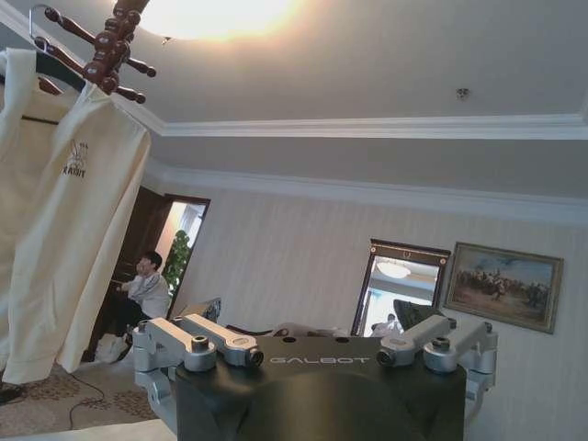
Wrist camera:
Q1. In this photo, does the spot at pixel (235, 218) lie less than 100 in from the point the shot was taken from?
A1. nope

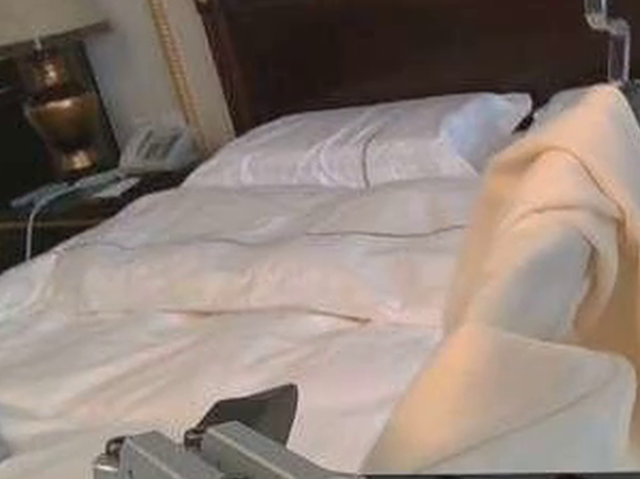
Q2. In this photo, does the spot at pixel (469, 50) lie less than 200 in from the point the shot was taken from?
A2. yep

